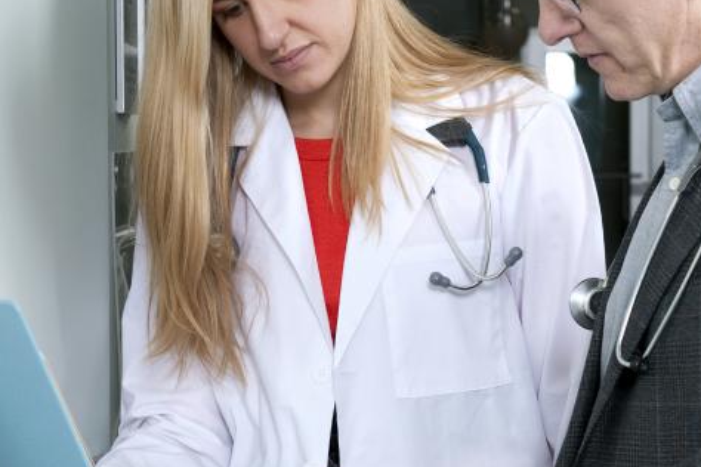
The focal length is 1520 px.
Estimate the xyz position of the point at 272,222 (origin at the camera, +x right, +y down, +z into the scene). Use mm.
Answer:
(-93, -13, 1831)

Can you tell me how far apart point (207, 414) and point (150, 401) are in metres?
0.07

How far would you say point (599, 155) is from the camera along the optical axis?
26.2ft

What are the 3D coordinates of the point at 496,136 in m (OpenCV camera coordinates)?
(0.18, -0.12, 1.85)

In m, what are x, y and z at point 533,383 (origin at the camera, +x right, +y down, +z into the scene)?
(0.22, 0.18, 1.83)

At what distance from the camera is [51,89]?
1.84 m

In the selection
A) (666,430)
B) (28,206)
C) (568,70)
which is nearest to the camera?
(666,430)

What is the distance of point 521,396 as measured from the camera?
180 cm

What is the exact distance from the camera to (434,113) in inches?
73.6

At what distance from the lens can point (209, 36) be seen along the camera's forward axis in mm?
1789

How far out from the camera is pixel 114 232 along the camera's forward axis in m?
2.09

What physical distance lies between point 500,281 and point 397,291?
0.43ft

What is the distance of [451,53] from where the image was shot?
6.39 ft

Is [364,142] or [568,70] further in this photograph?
[568,70]

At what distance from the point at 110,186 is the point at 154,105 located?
0.27 metres

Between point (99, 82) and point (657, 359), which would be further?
point (99, 82)

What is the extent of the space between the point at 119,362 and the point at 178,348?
39cm

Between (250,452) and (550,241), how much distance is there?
0.43 m

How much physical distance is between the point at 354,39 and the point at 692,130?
0.65m

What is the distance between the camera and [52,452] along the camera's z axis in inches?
49.8

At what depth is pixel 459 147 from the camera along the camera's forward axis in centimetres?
185

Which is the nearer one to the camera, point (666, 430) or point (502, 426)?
point (666, 430)

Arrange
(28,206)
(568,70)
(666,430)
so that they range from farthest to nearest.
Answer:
(568,70) > (28,206) > (666,430)
